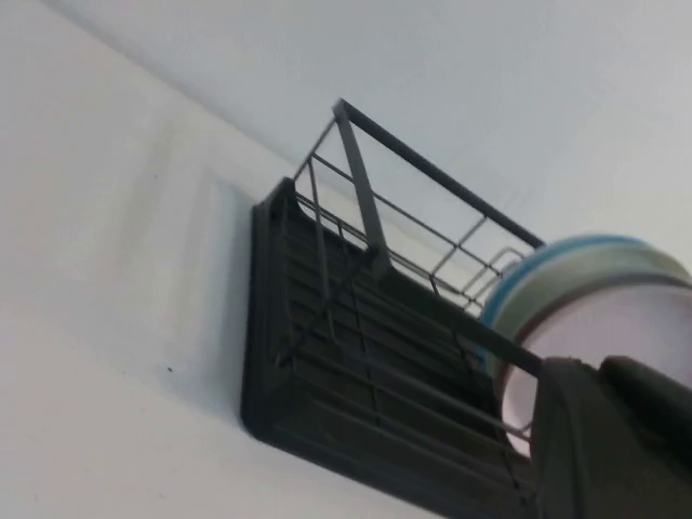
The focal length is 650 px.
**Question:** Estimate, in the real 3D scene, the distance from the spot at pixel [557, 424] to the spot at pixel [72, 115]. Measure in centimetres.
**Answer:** Around 58.0 centimetres, point to point.

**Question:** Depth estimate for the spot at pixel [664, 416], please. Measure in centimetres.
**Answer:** The depth is 8.9 centimetres.

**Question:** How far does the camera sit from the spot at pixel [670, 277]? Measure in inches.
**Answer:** Approximately 18.9 inches.

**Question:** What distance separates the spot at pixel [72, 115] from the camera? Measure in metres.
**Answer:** About 0.589 metres.

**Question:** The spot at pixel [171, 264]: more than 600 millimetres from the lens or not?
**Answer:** No

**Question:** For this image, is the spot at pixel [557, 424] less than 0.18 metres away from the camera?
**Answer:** Yes

